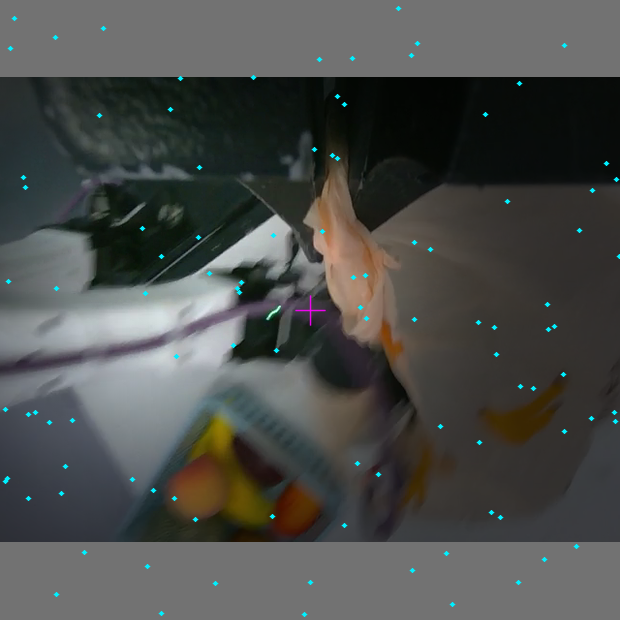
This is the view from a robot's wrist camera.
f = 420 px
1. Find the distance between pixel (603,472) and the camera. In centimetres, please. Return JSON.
{"estimate_cm": 46}
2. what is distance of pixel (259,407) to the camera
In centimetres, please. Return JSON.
{"estimate_cm": 53}
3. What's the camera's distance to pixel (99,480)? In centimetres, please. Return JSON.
{"estimate_cm": 68}
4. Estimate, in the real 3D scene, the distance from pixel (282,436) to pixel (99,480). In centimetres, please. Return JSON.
{"estimate_cm": 38}
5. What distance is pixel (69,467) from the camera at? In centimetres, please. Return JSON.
{"estimate_cm": 65}
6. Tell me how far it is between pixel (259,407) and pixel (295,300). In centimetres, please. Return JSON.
{"estimate_cm": 24}
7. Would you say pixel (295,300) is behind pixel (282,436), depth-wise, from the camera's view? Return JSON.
{"estimate": false}
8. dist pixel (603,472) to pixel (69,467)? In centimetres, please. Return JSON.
{"estimate_cm": 73}
